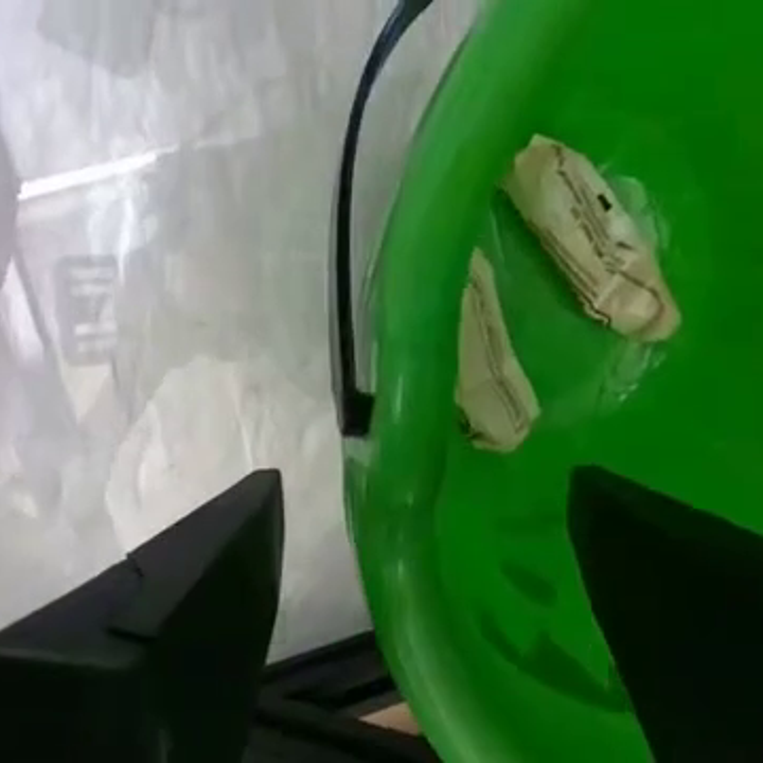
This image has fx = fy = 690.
[INFO] lateral gap from the fingertips to the green bucket near (x=694, y=424): Right 3.4 inches.
[INFO] jaw tips to the green bucket near (x=694, y=424) forward along the gripper's pointing direction: 3.4 inches.
